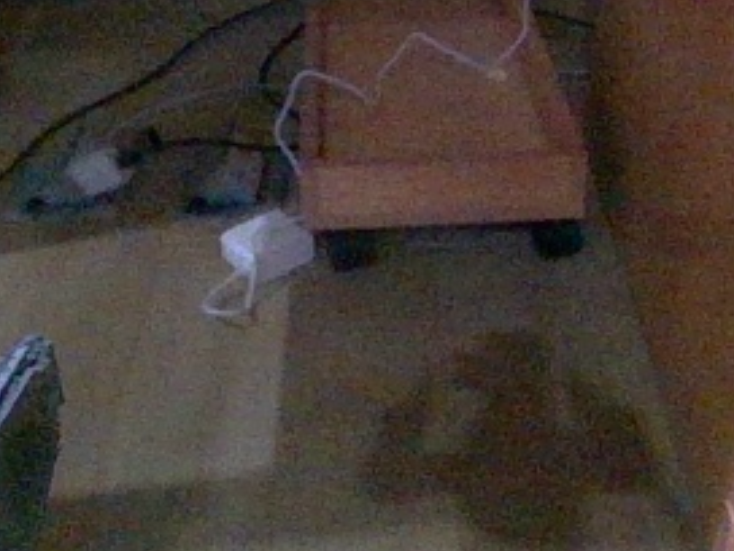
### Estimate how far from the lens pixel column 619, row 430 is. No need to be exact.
832 mm

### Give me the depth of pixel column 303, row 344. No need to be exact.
919 mm

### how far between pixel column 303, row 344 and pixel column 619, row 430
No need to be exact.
267 mm

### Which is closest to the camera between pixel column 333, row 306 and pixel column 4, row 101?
pixel column 333, row 306

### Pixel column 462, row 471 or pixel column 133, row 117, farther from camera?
pixel column 133, row 117

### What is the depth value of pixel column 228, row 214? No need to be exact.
1065 mm

